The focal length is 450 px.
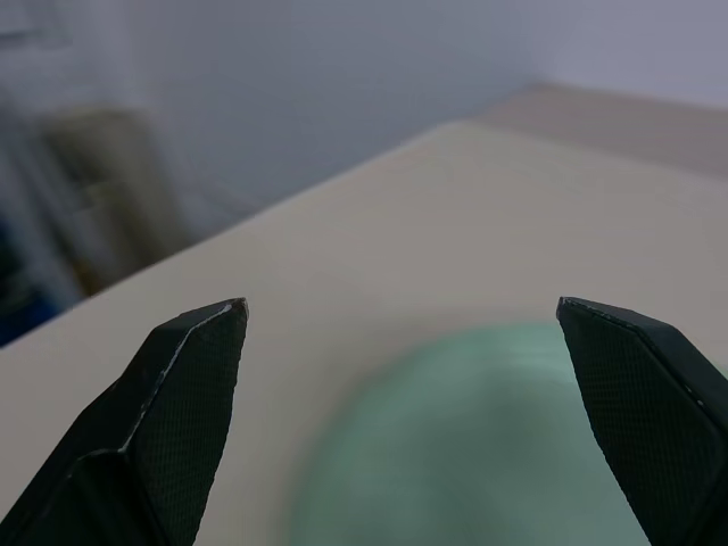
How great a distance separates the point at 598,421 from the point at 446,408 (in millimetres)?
98

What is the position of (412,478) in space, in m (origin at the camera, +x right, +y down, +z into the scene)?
(0.017, 0.072, 0.157)

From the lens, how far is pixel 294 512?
0.480 ft

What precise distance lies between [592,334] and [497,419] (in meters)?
0.10

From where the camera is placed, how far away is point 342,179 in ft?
1.21

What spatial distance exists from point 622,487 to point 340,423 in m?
0.11

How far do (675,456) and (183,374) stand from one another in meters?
0.07

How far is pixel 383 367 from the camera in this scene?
19.9 cm

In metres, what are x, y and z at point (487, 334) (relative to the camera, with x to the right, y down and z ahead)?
(0.057, 0.028, 0.208)

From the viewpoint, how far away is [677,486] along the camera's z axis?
2.52 inches

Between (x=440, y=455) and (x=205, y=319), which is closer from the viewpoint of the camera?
(x=205, y=319)

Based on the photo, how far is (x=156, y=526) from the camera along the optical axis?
0.06m

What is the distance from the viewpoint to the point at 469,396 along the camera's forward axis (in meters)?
0.18

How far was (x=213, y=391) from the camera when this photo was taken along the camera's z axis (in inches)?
3.14

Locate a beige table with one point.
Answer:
(375, 228)

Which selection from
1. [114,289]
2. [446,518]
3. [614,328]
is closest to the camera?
[614,328]

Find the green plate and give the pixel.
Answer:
(465,445)

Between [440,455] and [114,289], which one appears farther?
[114,289]

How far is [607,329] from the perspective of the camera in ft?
0.27
